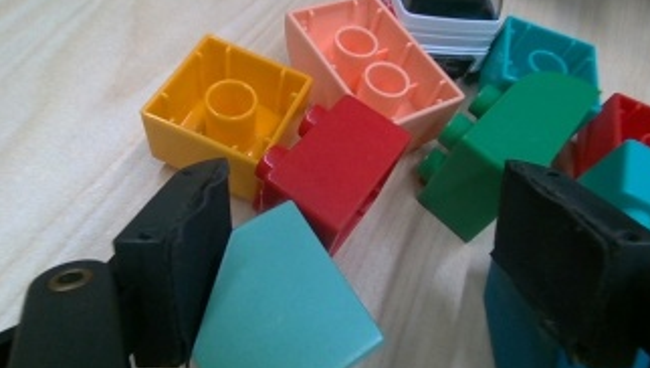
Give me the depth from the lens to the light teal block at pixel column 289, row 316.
Maybe 6.9 centimeters.
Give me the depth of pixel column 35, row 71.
Maybe 13.0 centimeters.
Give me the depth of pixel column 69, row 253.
Maybe 10.6 centimeters.
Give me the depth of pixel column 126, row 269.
Maybe 6.1 centimeters.
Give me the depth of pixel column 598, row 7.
Maybe 20.4 centimeters.
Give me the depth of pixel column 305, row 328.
Maybe 6.8 centimeters.
